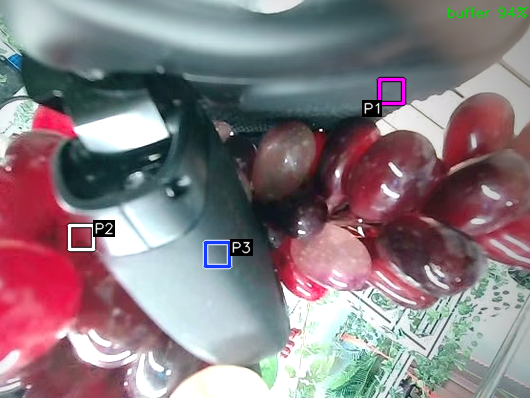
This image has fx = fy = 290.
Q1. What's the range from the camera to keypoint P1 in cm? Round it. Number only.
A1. 7

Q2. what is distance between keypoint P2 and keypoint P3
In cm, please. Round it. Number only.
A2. 4

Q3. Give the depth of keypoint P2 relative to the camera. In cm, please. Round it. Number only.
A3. 8

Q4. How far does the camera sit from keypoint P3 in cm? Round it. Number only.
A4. 6

